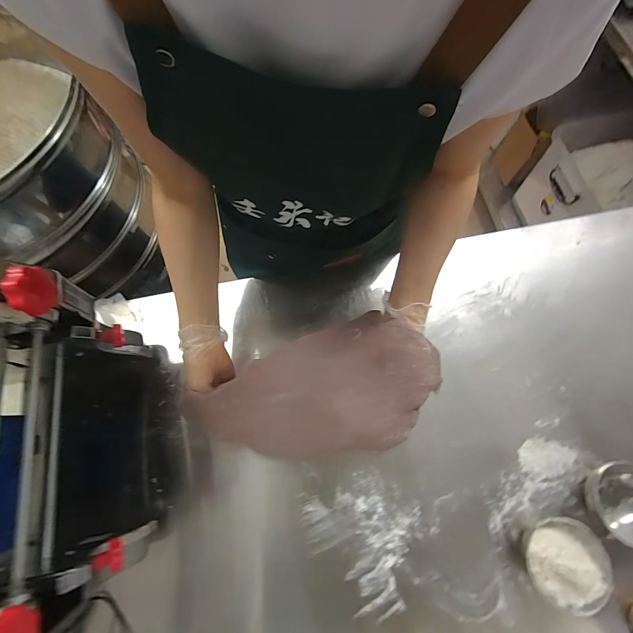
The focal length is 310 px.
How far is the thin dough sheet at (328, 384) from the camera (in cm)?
46.1
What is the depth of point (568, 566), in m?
0.428
